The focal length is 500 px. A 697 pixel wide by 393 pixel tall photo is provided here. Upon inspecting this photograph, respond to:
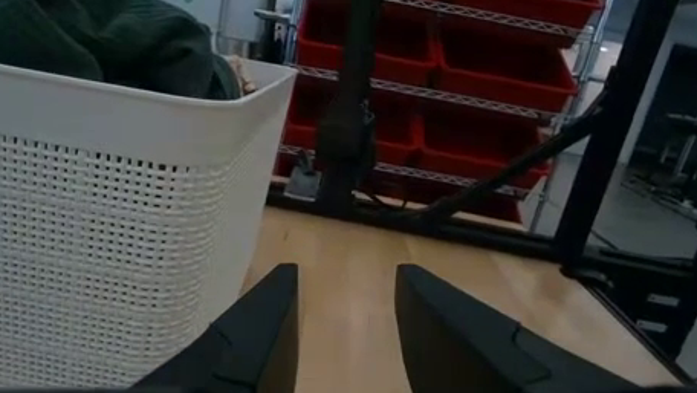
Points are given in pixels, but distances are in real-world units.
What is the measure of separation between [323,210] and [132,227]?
585 mm

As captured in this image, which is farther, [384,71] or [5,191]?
[384,71]

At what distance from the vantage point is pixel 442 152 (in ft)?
6.918

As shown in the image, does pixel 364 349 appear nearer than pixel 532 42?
Yes

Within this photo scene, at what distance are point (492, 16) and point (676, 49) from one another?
12.556 feet

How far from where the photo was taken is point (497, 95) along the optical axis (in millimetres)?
2264

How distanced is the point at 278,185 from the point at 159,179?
63.0cm

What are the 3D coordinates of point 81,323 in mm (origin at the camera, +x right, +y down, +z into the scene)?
(-103, 49, 182)

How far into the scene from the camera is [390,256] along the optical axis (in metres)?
0.658

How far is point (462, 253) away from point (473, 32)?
6.193 ft

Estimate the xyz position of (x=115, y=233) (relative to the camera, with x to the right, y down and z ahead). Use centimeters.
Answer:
(-8.5, 1.3, 17.3)

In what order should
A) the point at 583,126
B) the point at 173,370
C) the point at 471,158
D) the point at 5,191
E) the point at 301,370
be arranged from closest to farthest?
the point at 173,370
the point at 5,191
the point at 301,370
the point at 583,126
the point at 471,158

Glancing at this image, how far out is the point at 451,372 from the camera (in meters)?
0.079

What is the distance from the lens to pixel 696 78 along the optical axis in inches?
198.58

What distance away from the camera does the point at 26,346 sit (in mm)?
186

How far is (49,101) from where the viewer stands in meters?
0.153

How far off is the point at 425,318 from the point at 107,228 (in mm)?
130

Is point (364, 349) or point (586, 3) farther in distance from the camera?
point (586, 3)

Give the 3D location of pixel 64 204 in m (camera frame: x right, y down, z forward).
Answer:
(-0.100, 0.003, 0.166)

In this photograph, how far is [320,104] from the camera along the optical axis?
7.688ft

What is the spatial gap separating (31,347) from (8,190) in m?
0.067

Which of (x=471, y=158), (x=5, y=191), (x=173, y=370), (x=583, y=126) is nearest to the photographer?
(x=173, y=370)

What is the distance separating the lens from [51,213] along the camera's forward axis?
167mm
